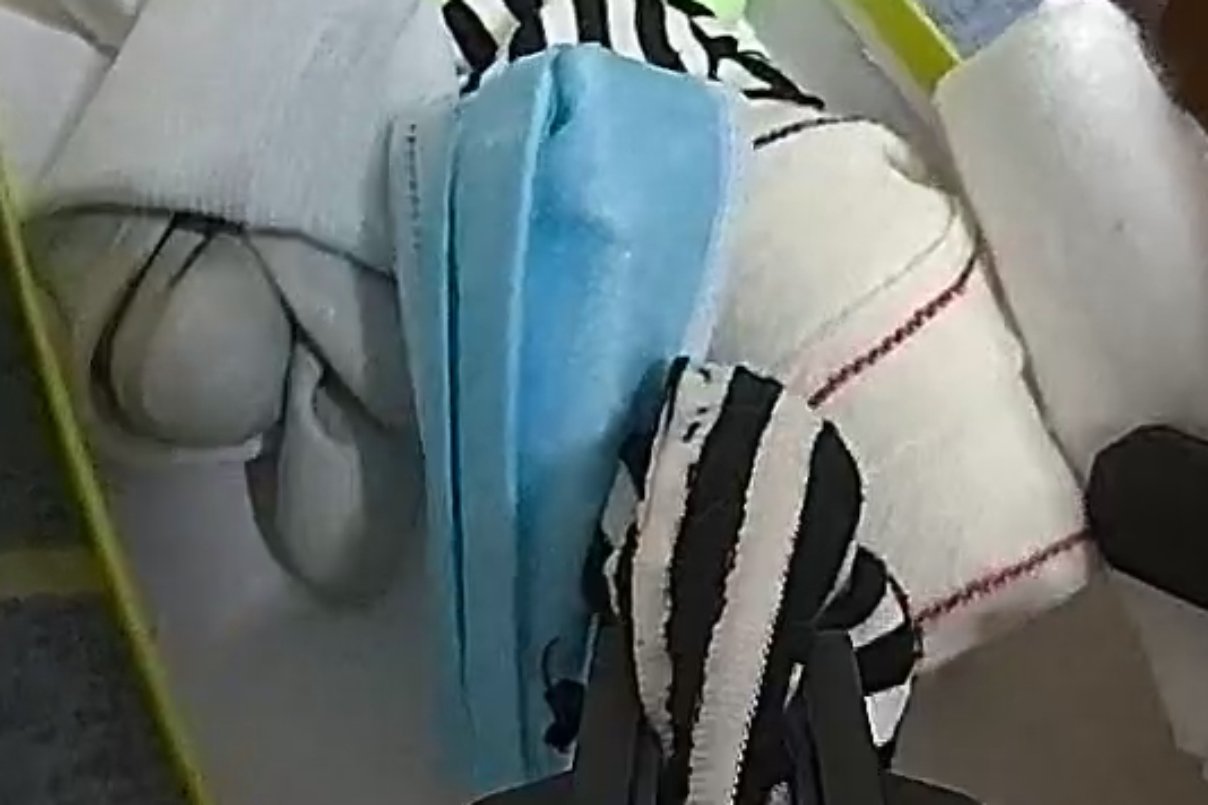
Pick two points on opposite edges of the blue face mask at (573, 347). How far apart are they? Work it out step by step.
Real size: about 6.3 cm
Edge pixels: (569, 48), (579, 679)
Size in the image = sqrt((579 - 569)^2 + (679 - 48)^2) = 631 px
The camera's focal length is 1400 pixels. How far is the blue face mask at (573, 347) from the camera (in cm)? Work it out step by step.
Distance from the camera = focal length * real size / size in the image = 1400 * 6.3 / 631 = 14.0 cm
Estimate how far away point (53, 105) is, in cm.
19.9
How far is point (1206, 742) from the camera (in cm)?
16.9
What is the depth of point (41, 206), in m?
0.162
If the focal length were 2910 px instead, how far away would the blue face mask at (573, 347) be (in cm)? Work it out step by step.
Distance from the camera = focal length * real size / size in the image = 2910 * 6.3 / 631 = 29.1 cm
